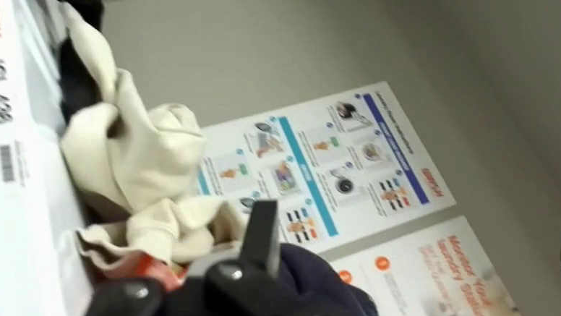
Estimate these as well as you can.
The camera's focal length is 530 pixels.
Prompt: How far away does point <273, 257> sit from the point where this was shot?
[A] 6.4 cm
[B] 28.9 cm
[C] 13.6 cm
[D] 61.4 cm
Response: C

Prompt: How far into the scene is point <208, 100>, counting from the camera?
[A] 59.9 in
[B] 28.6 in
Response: A

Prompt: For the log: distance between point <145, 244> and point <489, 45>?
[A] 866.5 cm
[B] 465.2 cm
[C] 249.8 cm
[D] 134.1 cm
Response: D

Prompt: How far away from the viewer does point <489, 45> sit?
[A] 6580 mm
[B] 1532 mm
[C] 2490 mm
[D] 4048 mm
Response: B

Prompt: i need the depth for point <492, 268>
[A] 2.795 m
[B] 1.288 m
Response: B

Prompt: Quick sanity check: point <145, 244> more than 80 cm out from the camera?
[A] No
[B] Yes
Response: A

